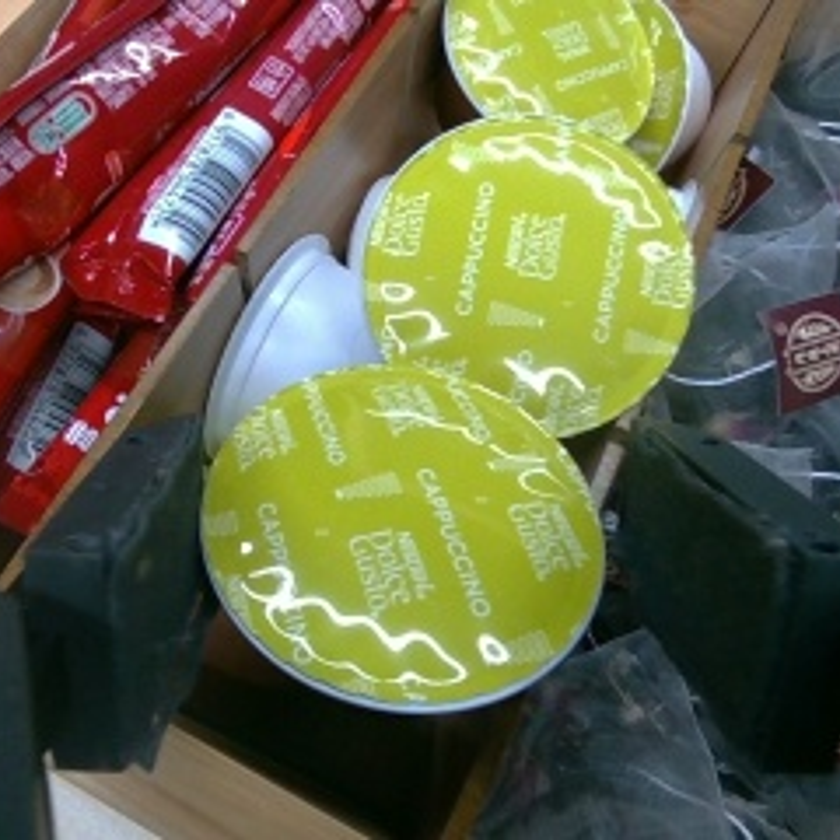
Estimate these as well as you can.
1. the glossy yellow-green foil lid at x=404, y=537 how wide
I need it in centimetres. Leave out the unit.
4.3
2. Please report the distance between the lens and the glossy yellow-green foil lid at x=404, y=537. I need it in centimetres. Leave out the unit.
8.1
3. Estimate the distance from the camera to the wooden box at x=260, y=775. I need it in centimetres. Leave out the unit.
9.9
